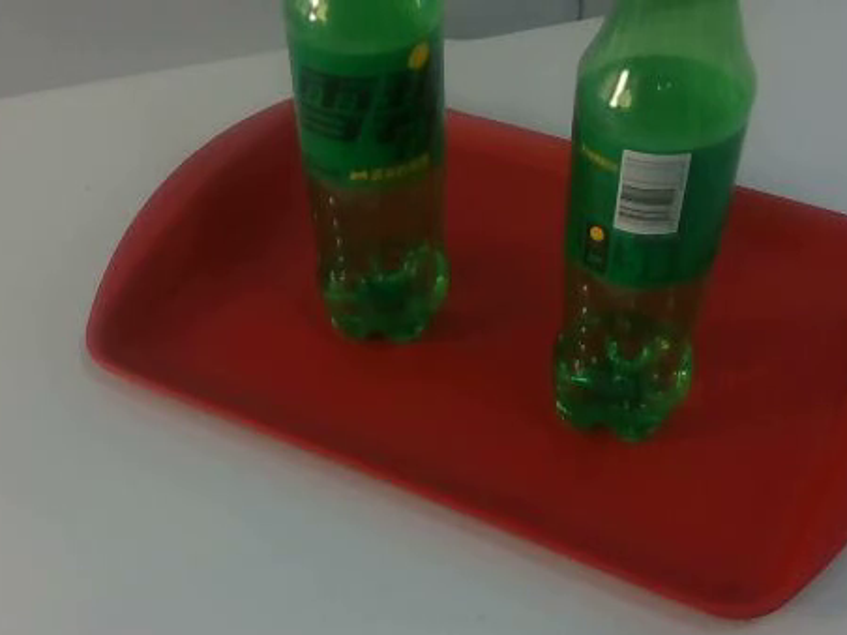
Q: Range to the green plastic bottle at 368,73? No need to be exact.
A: About 44 cm.
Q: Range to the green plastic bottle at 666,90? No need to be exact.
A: About 38 cm.
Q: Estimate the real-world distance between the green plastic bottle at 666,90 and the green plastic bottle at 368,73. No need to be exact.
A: About 12 cm.
